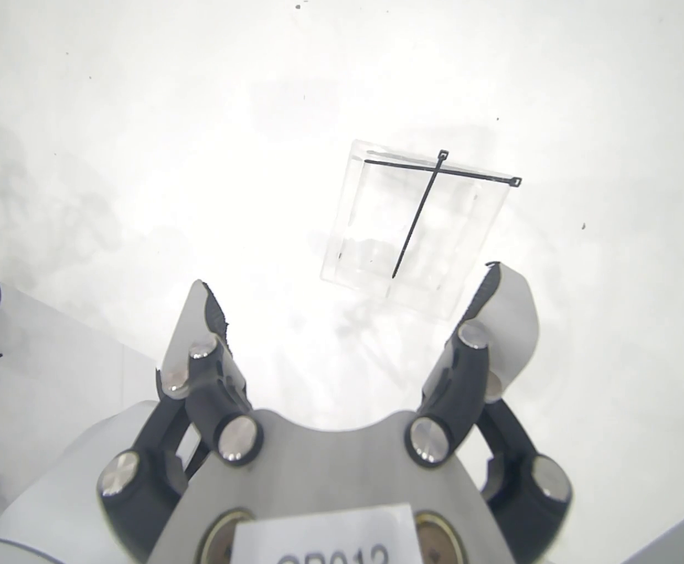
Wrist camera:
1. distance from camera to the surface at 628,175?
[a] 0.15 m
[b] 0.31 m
[a] 0.15 m
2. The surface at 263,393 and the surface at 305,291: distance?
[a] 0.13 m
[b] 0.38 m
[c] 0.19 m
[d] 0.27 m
[a] 0.13 m
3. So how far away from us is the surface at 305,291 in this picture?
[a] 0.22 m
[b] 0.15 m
[a] 0.22 m
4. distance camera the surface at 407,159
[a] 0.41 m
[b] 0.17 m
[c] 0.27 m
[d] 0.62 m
[b] 0.17 m
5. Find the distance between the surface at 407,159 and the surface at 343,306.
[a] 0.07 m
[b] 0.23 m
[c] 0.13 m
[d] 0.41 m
[c] 0.13 m
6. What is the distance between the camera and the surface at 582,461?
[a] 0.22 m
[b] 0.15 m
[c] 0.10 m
[a] 0.22 m
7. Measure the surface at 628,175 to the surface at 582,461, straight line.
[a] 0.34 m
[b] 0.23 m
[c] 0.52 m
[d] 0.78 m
[b] 0.23 m
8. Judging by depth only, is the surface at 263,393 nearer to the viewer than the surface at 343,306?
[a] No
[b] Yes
[a] No
